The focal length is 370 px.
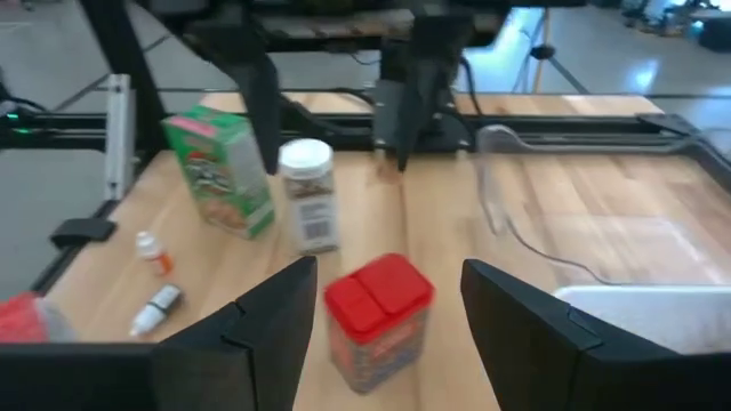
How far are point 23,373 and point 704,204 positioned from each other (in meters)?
0.573

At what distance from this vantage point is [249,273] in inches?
13.84

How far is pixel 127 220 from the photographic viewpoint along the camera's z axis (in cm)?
40.8

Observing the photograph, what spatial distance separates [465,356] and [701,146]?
44.7 cm

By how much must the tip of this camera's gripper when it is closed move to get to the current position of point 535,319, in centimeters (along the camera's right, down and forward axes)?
(2.2, 0.2, -4.0)

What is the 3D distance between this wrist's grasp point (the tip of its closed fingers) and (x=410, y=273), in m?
0.144

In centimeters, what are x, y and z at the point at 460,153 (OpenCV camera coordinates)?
(13.1, -7.2, 49.2)

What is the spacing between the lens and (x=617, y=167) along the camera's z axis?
47.6cm

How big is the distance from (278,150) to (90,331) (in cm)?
25.0

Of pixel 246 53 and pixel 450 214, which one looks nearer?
pixel 246 53

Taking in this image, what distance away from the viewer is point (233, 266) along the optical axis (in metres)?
0.359

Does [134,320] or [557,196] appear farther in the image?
[557,196]

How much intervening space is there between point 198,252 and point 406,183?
24.6 centimetres

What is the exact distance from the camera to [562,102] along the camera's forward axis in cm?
61.3

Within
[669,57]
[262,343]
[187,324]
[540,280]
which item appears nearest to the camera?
[262,343]

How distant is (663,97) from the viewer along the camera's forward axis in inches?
99.93

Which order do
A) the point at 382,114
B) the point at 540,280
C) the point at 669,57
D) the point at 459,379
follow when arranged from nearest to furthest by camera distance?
the point at 459,379 → the point at 540,280 → the point at 382,114 → the point at 669,57

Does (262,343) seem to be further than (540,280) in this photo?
No

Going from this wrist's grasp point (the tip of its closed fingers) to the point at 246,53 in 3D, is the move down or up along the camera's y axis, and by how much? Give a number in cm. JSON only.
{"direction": "up", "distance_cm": 9.7}

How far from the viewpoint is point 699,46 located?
10.685ft

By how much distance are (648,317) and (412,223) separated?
0.218 m

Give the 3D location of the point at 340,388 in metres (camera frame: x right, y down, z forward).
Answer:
(-0.016, 0.133, 0.271)

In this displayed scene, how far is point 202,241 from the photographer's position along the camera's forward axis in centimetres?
38.4

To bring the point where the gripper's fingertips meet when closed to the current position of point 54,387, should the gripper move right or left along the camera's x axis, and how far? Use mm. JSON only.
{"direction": "left", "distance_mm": 40}

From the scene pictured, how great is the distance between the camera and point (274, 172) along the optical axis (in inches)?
7.82

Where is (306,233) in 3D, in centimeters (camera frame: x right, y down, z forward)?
(-5.2, 2.4, 34.4)

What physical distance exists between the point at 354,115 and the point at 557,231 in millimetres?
313
